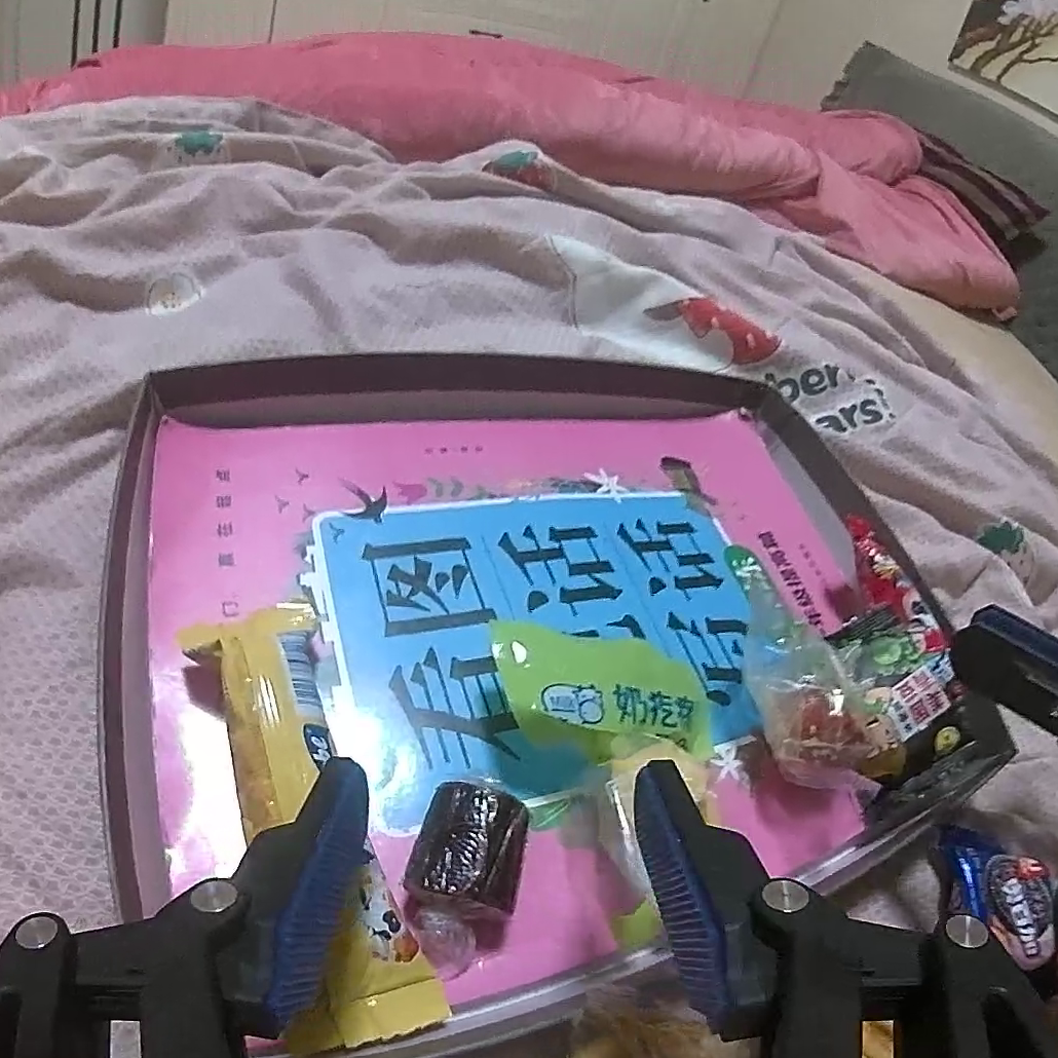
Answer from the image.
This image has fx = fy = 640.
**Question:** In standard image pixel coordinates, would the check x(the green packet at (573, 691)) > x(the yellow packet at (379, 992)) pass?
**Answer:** Yes

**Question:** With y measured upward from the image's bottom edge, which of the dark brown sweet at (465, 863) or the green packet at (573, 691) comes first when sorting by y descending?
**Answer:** The green packet

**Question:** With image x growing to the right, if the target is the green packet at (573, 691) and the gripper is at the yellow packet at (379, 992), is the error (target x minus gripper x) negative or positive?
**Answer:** Positive

